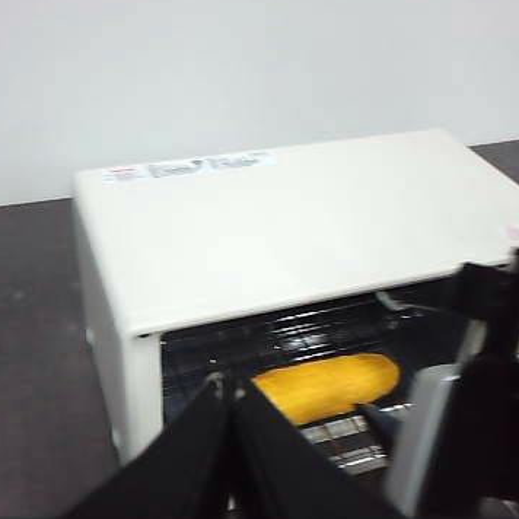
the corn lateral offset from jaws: right: 6.8 centimeters
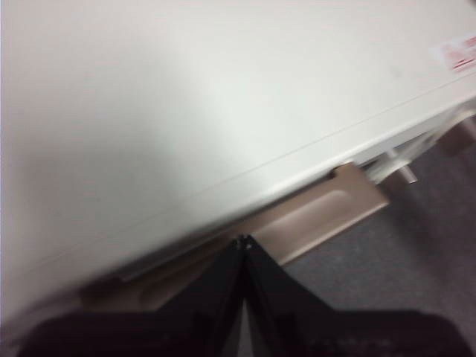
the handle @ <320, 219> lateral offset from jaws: right: 3.4 centimeters
